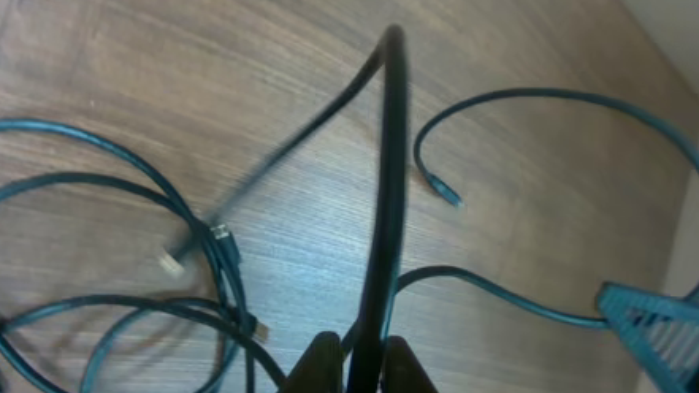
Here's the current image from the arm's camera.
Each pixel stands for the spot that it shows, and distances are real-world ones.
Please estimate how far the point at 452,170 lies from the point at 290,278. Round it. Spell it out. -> Seven inches.
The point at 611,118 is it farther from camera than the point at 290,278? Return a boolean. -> True
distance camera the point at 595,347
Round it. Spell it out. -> Twenty-nine inches.
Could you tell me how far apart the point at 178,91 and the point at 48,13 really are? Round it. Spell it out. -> Three inches.
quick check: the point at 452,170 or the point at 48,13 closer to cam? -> The point at 48,13.
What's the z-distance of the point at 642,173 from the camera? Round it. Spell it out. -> Twenty-nine inches.
